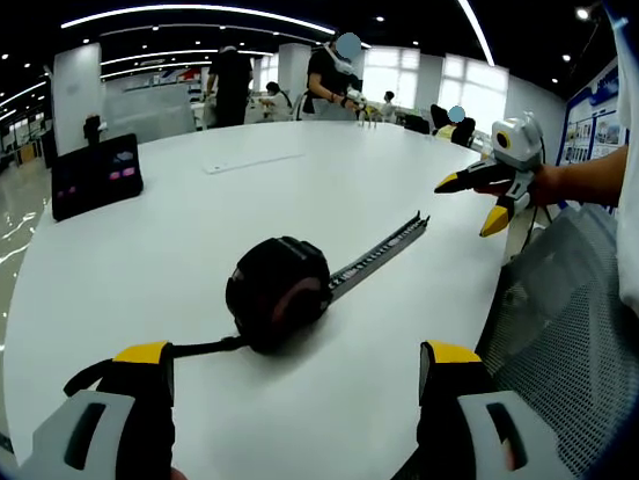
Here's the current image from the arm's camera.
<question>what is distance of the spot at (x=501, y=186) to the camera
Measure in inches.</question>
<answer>11.8 in or so.</answer>
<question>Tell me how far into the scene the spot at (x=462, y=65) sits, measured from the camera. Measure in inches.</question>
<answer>I'd estimate 145.6 in.</answer>
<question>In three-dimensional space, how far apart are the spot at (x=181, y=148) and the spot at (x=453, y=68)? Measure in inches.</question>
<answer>About 232.1 in apart.</answer>
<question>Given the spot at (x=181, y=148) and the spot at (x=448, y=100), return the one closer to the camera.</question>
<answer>the spot at (x=181, y=148)</answer>
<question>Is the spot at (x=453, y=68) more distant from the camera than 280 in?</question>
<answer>no</answer>
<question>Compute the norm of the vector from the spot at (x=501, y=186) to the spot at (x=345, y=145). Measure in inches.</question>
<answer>26.2 in</answer>
